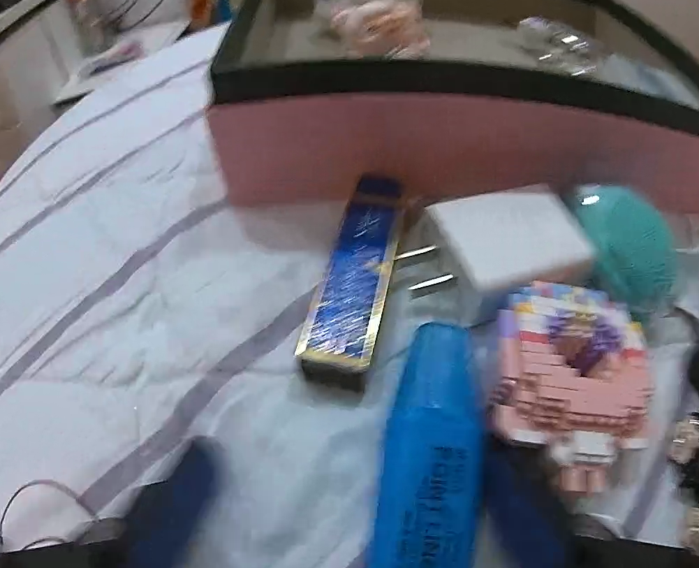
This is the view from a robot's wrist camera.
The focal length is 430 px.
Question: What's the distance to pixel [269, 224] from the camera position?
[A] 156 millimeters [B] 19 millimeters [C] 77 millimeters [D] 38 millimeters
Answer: A

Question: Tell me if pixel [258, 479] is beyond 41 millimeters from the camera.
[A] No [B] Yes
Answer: B

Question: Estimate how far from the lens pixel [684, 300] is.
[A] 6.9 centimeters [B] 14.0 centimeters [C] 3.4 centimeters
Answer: B

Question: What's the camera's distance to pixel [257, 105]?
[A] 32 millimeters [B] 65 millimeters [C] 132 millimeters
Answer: C

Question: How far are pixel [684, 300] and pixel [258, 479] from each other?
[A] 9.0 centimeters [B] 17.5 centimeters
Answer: B

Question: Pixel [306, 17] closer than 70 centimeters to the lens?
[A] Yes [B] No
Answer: A

